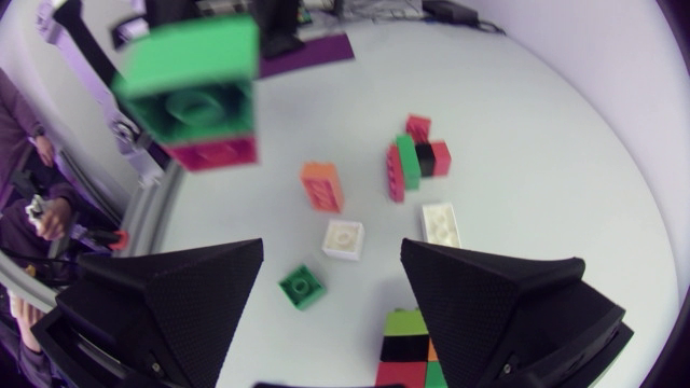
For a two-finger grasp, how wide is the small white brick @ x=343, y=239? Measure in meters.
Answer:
0.037 meters.
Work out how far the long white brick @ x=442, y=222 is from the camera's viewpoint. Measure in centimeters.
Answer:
21.9 centimeters.
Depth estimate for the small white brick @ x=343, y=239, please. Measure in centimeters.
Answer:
23.0 centimeters.
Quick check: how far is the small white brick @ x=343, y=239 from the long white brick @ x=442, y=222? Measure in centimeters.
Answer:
9.8 centimeters.
